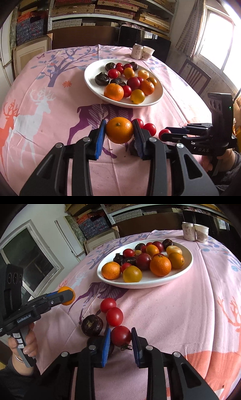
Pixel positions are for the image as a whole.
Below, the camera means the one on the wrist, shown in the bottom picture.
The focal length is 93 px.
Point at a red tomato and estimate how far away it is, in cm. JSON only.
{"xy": [121, 336], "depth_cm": 11.2}
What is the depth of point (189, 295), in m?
0.129
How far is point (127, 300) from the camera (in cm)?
17.9
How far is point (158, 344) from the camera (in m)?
0.110
